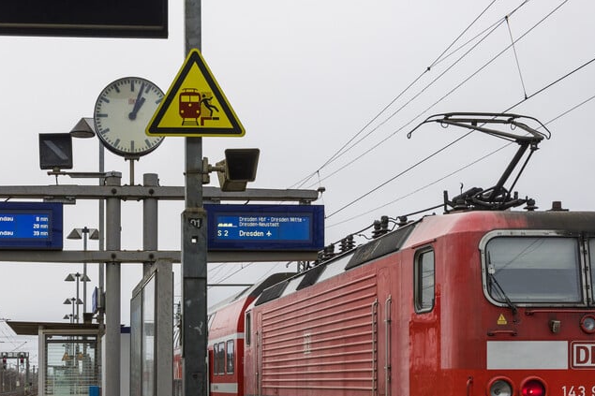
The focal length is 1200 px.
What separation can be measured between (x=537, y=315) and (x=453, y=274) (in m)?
0.84

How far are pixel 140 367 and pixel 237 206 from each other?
9.36ft

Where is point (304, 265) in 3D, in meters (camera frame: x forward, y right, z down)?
(20.77, 0.13, 1.17)

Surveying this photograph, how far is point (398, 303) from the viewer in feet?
40.9

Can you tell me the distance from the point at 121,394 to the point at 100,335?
492 centimetres

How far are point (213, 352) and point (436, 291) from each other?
17.4 meters

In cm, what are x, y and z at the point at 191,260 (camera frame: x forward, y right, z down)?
(802, -71, 42)

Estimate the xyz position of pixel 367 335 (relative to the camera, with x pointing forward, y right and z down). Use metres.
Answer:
(13.77, 0.81, 1.59)

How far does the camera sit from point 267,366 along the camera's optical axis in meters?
20.9

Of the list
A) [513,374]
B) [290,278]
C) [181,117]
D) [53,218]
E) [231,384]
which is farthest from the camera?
[231,384]

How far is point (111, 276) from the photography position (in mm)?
12964

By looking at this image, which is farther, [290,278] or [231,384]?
[231,384]

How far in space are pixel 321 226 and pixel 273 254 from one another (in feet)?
3.10

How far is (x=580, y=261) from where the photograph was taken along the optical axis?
1107 cm

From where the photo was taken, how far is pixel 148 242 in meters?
12.3

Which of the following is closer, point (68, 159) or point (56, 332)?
point (68, 159)

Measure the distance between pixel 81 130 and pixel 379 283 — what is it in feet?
17.0

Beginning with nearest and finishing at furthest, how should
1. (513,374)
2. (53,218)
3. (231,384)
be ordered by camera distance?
(513,374) < (53,218) < (231,384)

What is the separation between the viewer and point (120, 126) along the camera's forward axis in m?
13.0

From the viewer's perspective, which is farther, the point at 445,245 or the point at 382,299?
the point at 382,299

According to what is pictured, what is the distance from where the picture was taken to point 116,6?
26.4 feet

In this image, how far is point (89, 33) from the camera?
8061mm

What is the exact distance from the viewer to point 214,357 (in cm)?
2782
